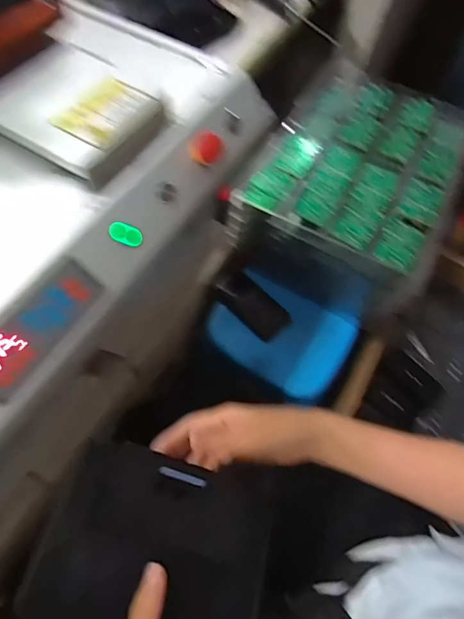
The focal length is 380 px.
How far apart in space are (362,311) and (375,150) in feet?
1.038

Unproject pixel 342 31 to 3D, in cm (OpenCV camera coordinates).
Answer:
(24.9, -62.8, 84.3)

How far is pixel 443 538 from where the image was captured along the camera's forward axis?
44.6cm

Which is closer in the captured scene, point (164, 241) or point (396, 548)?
point (164, 241)

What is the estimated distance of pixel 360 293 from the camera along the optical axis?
28.26 inches

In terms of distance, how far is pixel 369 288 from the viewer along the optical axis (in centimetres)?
69.7

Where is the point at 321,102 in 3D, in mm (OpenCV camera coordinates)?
(196, -457, 828)

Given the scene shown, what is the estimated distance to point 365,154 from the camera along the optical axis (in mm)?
742

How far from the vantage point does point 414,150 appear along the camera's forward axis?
2.419 feet

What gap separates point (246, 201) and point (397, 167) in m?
0.304

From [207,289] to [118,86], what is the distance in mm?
455

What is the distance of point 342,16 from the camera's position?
0.799 m

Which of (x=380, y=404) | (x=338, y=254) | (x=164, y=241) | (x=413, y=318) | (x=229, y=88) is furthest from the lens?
(x=413, y=318)

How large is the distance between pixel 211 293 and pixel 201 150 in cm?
42.6

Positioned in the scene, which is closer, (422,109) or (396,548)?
(396,548)

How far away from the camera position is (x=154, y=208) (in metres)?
0.351

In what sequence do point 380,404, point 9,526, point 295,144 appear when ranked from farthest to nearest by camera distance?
point 380,404 > point 295,144 > point 9,526

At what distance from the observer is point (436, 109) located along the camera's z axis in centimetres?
80.5

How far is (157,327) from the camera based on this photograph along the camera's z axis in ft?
2.169

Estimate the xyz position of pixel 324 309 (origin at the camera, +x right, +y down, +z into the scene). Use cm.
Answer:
(18.3, -0.1, 76.7)

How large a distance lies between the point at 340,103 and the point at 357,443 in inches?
27.76

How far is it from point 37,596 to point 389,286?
676 mm

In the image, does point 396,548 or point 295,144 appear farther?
point 295,144
